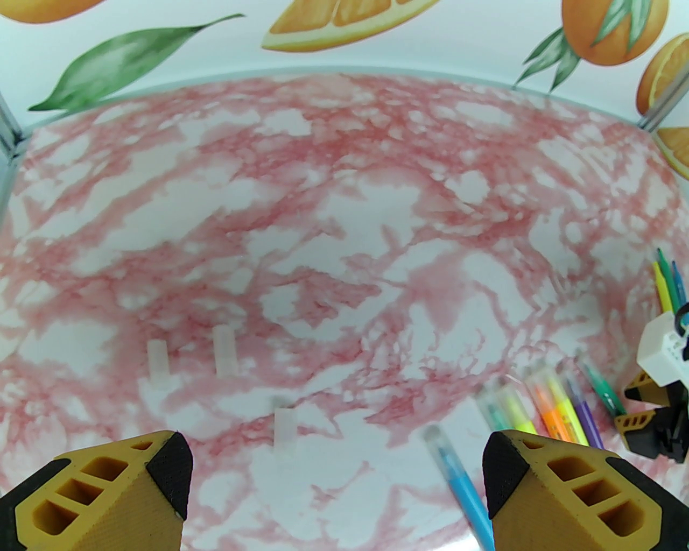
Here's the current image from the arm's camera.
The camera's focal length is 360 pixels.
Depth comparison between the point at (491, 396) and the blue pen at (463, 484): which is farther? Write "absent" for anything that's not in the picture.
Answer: The point at (491, 396)
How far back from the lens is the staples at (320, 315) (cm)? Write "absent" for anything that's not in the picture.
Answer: absent
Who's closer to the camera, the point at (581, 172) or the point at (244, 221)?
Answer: The point at (244, 221)
